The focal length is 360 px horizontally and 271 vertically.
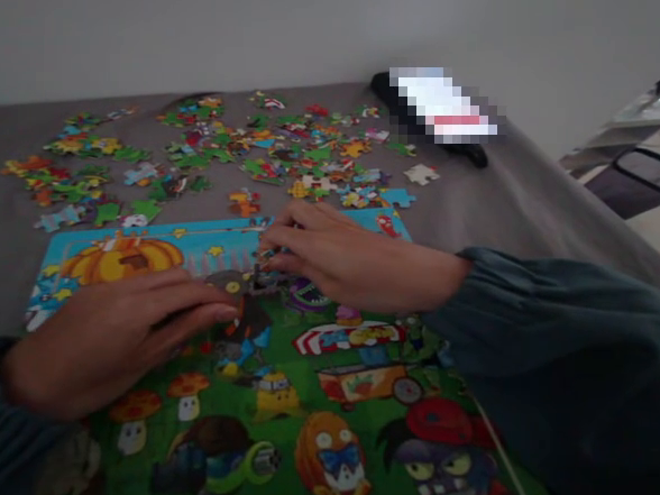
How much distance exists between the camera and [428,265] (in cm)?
22.0

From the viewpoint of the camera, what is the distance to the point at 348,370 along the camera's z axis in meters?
0.268

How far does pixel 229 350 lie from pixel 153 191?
0.639 ft

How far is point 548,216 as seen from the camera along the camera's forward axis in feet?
1.227

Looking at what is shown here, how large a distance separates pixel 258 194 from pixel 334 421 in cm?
23.1

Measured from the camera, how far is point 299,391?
0.839ft

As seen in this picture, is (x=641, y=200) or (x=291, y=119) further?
(x=641, y=200)

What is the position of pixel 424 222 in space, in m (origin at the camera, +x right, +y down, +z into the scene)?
(0.088, -0.032, 0.347)

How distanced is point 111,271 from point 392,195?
0.868ft

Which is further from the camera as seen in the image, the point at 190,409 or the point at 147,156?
the point at 147,156

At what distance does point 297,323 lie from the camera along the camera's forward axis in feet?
0.913

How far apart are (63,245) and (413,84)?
17.43 inches

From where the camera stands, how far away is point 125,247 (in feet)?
0.945

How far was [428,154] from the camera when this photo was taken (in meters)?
0.399

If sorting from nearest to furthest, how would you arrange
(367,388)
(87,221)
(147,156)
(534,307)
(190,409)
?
(534,307)
(190,409)
(367,388)
(87,221)
(147,156)

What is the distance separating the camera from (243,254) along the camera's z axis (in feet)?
0.994

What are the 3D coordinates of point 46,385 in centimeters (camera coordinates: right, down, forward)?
(-12.6, 8.1, 17.0)

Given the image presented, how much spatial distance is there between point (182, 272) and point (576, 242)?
0.347m

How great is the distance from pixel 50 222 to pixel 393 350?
0.305 metres

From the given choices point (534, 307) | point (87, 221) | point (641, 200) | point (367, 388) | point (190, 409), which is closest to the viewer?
point (534, 307)

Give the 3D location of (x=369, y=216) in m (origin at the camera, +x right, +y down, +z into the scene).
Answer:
(0.037, -0.039, 0.342)

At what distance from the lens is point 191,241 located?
30.2 cm

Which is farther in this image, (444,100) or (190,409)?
(444,100)
